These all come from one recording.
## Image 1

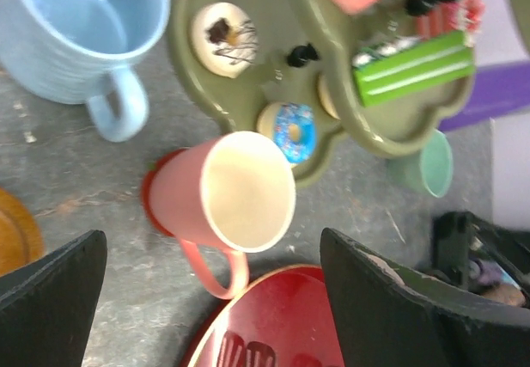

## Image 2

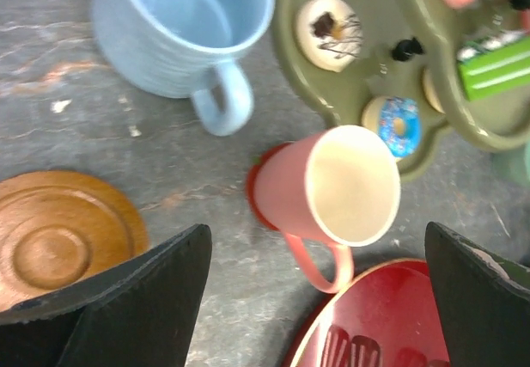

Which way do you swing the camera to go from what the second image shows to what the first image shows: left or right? right
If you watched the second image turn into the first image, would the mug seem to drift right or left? left
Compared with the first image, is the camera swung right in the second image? no
